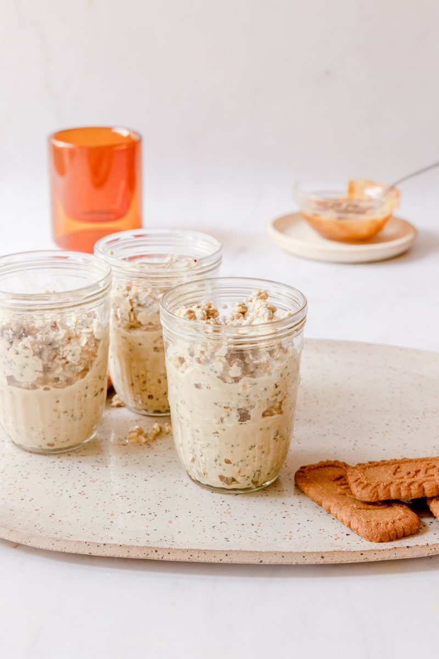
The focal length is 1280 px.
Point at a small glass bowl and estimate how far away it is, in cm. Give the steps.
Pixel: (345, 210)
Edges: (299, 207), (393, 211)
Size in pixels = √((393 − 299)² + (211 − 207)²) = 94 px
Actual size ≈ 7.9 cm
Depth = focal length × actual size ÷ size in pixels = 1280 × 7.9 ÷ 94 = 107.6 cm
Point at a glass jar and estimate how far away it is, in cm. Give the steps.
Pixel: (231, 380)
Edges: (231, 277), (234, 491)
Size in pixels = √((234 − 231)² + (491 − 277)²) = 214 px
Actual size ≈ 11.4 cm
Depth = focal length × actual size ÷ size in pixels = 1280 × 11.4 ÷ 214 = 68.2 cm
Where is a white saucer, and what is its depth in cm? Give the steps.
Pixel: (337, 251)
Edges: (270, 236), (411, 244)
Size in pixels = √((411 − 270)² + (244 − 236)²) = 141 px
Actual size ≈ 12.0 cm
Depth = focal length × actual size ÷ size in pixels = 1280 × 12.0 ÷ 141 = 108.9 cm
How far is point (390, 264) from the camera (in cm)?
107.4
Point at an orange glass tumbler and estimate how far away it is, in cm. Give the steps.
Pixel: (95, 184)
Edges: (83, 250), (104, 126)
Size in pixels = √((104 − 83)² + (250 − 126)²) = 126 px
Actual size ≈ 10.5 cm
Depth = focal length × actual size ÷ size in pixels = 1280 × 10.5 ÷ 126 = 106.7 cm
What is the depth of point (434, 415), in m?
0.760
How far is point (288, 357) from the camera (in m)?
0.680
